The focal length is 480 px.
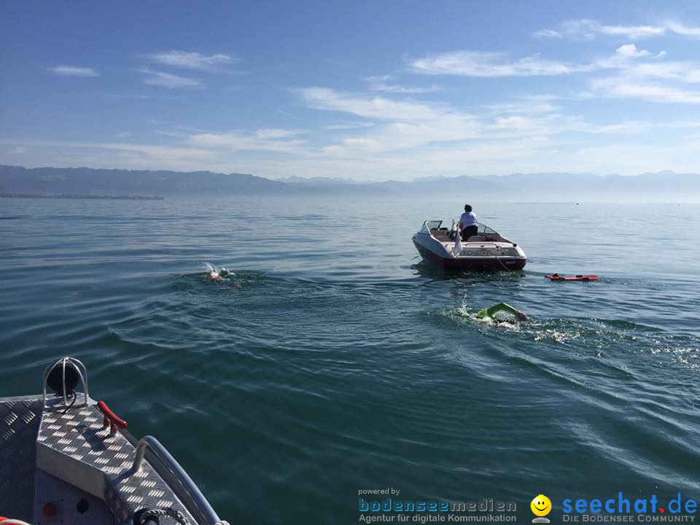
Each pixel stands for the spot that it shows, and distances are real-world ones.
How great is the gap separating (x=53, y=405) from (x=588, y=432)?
20.0ft

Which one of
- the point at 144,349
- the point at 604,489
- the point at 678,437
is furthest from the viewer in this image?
the point at 144,349

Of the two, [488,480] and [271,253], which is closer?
[488,480]

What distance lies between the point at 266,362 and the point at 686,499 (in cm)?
590

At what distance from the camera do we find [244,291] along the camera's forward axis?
1366 cm

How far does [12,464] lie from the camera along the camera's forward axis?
453 centimetres

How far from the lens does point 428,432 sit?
5961 mm

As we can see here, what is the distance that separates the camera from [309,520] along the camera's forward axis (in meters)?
4.48

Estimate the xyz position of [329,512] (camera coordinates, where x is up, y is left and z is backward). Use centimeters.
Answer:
(-238, 19, -457)

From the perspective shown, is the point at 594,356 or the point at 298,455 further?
the point at 594,356

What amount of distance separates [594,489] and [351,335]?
5.52 meters

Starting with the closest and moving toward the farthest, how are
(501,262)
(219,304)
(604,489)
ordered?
1. (604,489)
2. (219,304)
3. (501,262)

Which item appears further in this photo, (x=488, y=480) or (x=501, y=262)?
(x=501, y=262)

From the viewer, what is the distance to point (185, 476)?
10.4 ft

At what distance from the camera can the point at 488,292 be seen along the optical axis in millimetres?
14484

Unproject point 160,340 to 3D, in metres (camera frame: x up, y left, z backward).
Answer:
(-1.51, 3.69, -9.38)

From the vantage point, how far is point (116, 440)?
4453mm

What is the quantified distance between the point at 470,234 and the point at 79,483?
1694cm

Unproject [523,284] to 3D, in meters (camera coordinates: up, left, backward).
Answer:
(-0.71, -5.75, -15.88)

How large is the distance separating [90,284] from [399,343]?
1075cm

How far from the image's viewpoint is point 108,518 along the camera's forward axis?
402 centimetres

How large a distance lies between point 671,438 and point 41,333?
36.6ft

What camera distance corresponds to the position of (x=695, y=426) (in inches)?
241
